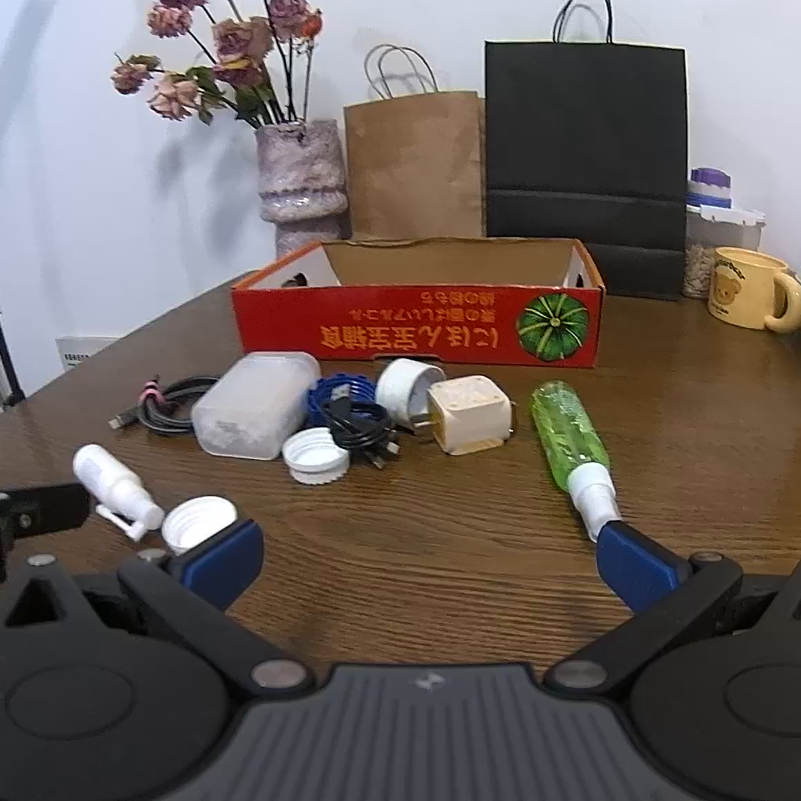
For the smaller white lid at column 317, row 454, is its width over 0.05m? no
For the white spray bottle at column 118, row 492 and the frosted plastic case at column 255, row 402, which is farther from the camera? the frosted plastic case
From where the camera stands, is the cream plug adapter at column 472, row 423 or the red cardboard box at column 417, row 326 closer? the cream plug adapter
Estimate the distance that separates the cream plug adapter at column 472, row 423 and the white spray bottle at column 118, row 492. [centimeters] 21.4cm
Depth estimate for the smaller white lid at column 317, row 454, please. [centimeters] 29.1cm
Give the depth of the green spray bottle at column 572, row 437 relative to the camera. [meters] 0.273m
